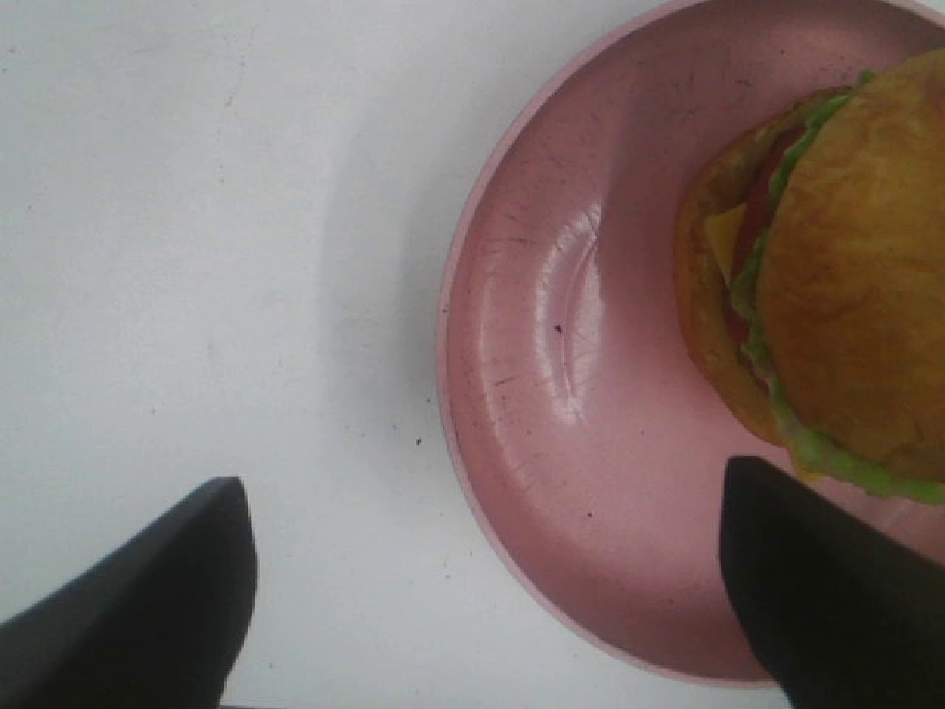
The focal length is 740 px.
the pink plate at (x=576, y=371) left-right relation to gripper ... right
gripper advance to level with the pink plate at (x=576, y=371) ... 11.1 centimeters
